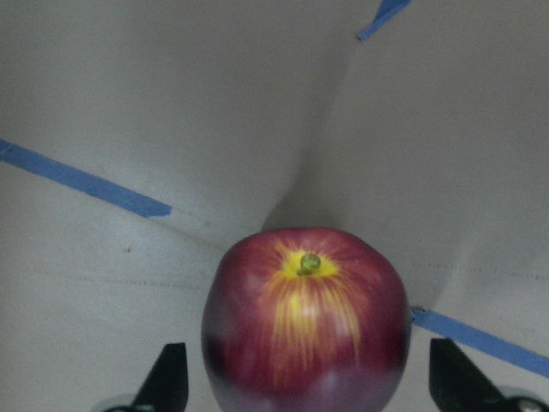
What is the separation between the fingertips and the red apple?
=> 52 millimeters
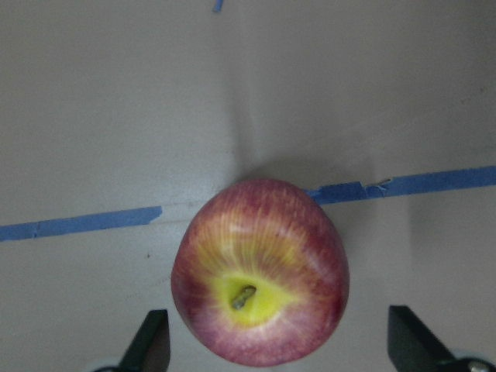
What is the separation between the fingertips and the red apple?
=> 39 millimeters
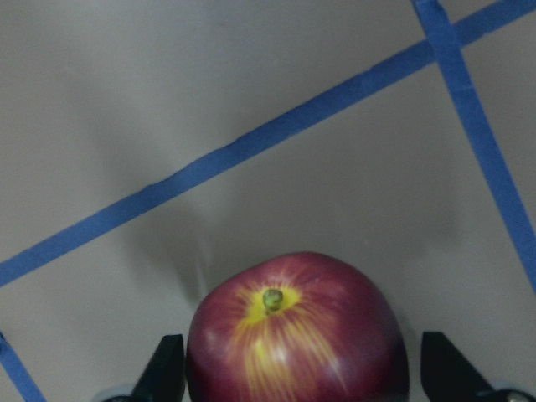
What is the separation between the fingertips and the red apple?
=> 29 millimeters
